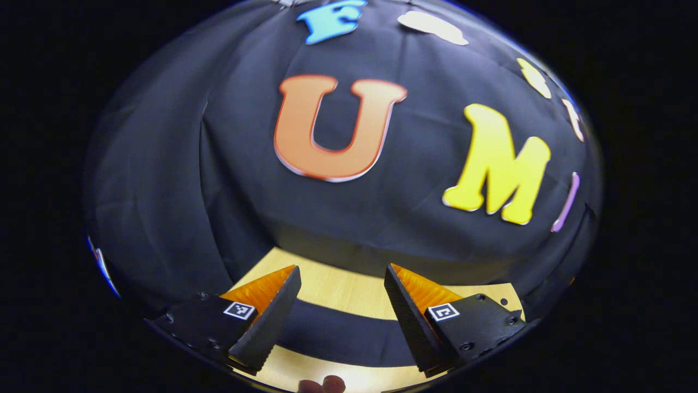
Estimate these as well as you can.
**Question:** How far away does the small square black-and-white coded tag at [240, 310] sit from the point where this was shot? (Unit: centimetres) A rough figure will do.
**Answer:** 6 cm

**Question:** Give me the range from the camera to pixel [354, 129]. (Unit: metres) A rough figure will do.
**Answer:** 0.35 m

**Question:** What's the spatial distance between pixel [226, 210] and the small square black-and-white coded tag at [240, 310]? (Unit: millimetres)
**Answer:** 562 mm

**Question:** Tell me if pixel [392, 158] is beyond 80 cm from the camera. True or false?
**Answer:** false

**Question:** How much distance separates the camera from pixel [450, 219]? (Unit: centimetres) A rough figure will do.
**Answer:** 36 cm

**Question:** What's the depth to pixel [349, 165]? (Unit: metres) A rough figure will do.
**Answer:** 0.37 m

